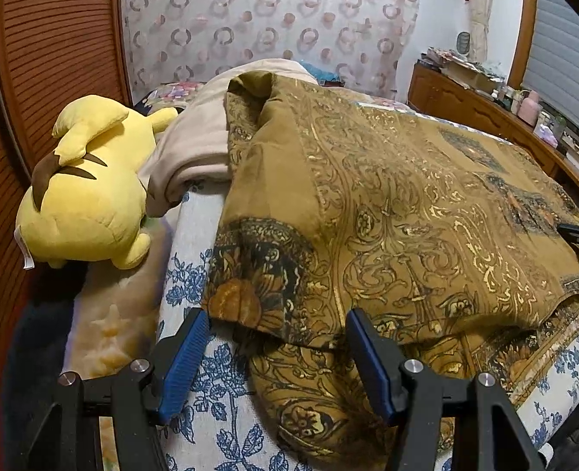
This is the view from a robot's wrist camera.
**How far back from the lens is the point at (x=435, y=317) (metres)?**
0.107 metres

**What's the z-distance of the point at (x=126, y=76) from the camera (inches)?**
32.8 inches

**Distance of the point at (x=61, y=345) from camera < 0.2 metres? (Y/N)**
N

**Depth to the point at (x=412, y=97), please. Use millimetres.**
1849 millimetres

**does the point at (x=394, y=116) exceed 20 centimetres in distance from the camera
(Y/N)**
Y

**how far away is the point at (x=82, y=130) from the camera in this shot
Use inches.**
12.4 inches

